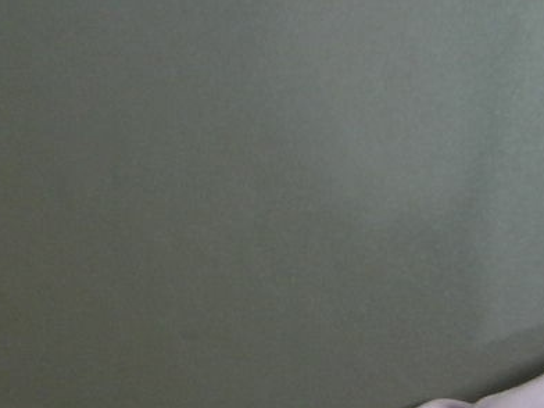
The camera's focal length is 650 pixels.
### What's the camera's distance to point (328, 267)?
It's roughly 169 millimetres from the lens.

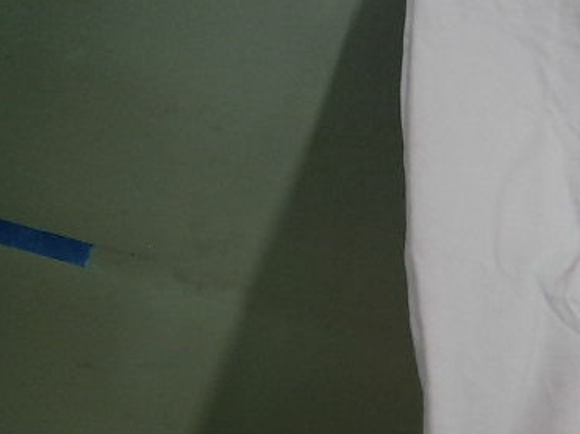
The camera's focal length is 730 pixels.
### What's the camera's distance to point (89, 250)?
It's roughly 303 millimetres from the lens.

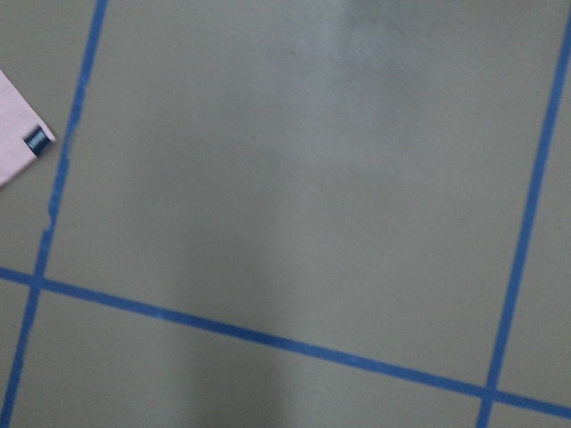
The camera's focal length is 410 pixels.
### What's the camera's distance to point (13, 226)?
It's roughly 364 millimetres from the lens.

